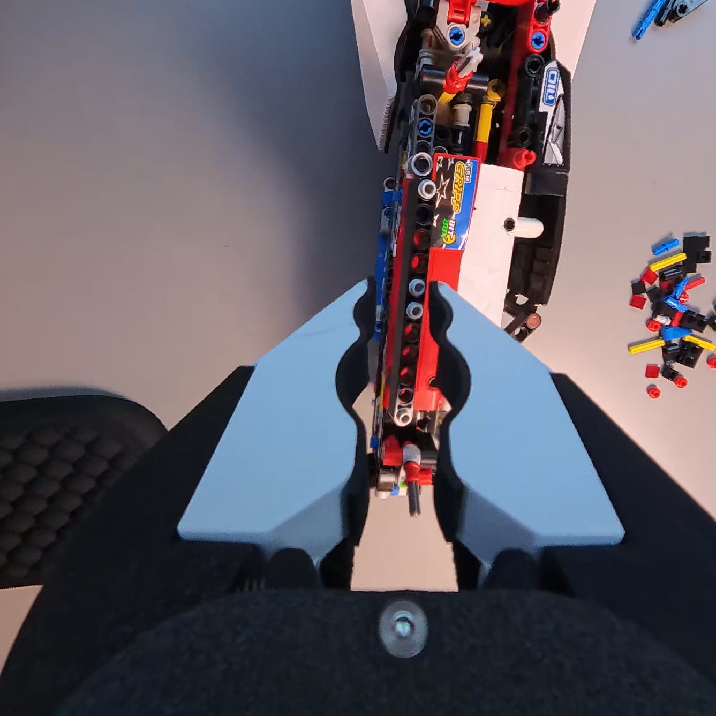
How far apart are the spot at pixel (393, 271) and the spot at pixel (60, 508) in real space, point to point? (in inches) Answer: 11.1 in
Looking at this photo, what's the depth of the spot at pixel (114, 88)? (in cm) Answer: 25.2 cm
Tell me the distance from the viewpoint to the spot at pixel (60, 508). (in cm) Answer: 31.1 cm
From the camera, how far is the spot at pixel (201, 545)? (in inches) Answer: 2.6 in
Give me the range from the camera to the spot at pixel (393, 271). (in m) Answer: 0.159 m
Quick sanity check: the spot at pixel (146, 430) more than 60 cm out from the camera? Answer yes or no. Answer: no
